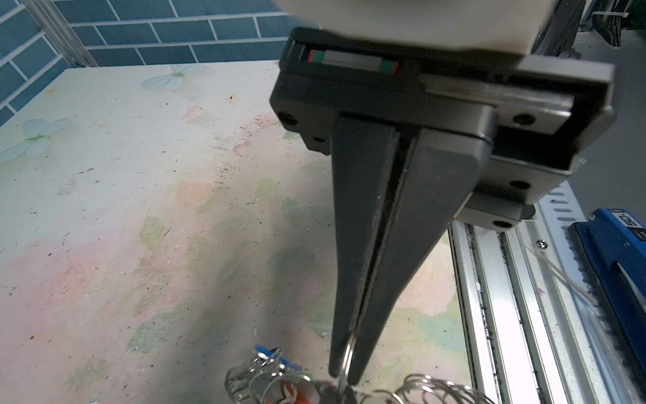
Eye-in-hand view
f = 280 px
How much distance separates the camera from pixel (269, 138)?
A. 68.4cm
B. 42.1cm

B. 42.1cm

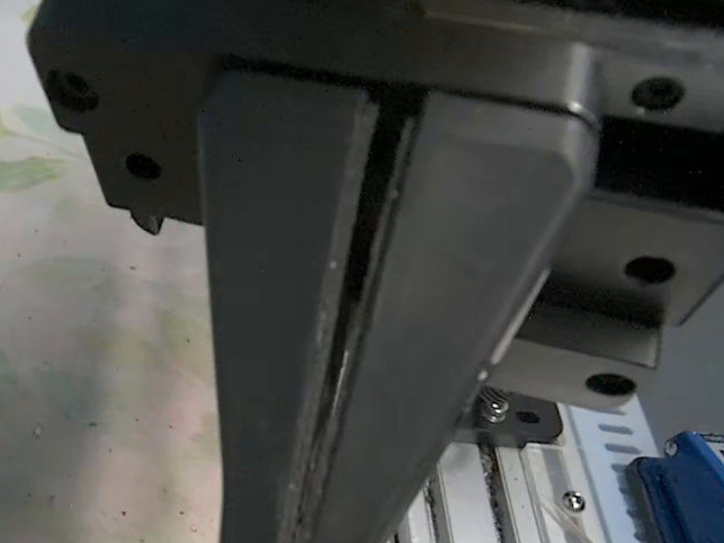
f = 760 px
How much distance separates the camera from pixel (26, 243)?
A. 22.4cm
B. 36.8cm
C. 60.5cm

B. 36.8cm

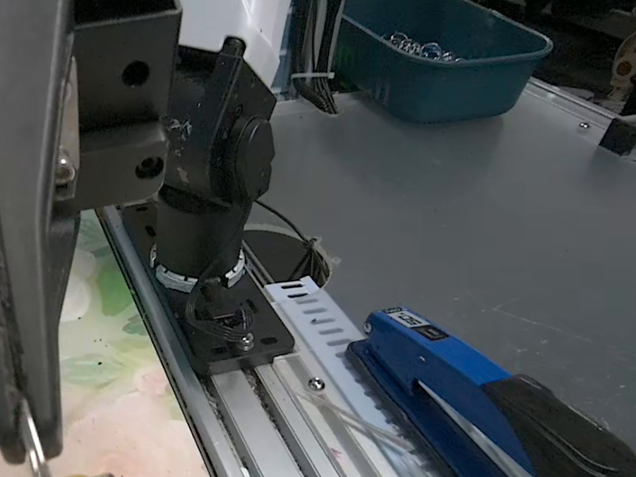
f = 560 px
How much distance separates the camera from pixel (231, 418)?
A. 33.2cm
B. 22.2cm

A. 33.2cm

